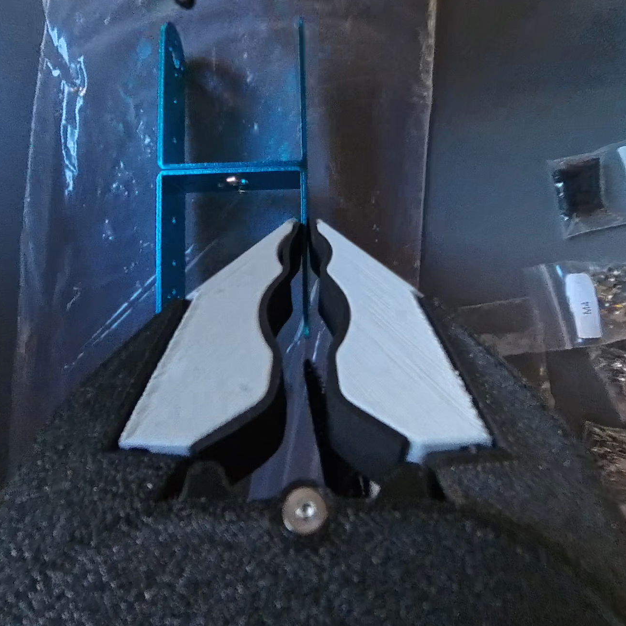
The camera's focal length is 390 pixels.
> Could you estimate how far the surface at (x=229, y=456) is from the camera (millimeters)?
72 mm
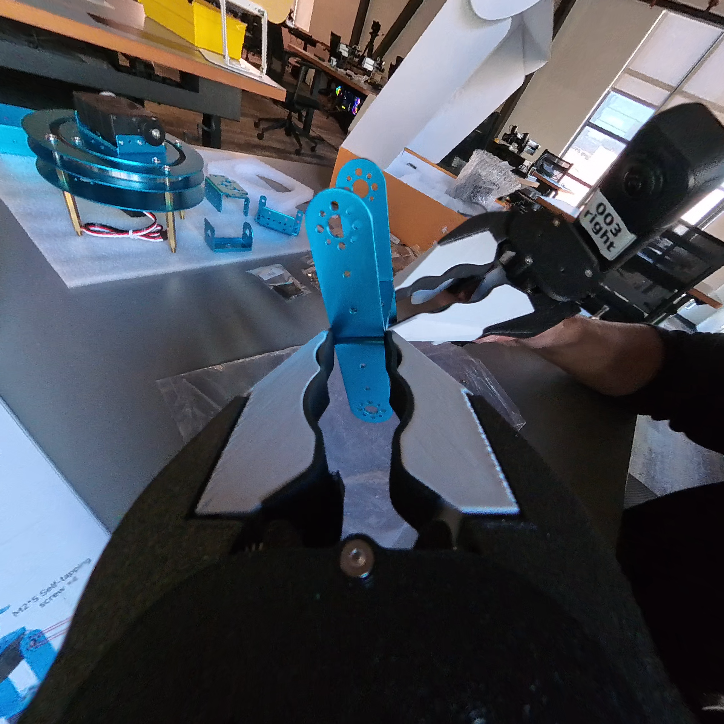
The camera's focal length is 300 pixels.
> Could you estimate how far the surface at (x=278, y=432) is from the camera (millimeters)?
81 mm
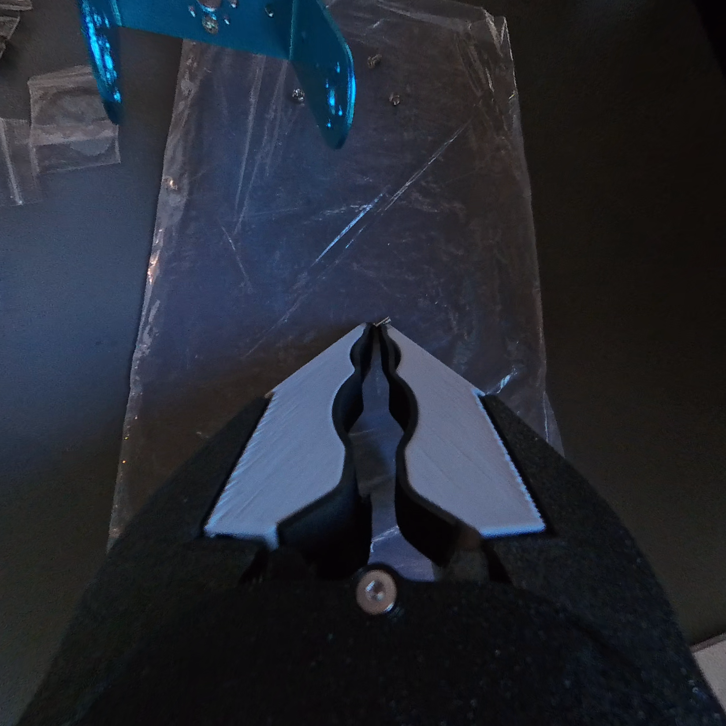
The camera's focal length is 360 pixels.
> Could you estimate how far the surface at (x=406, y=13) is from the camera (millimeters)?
192 mm
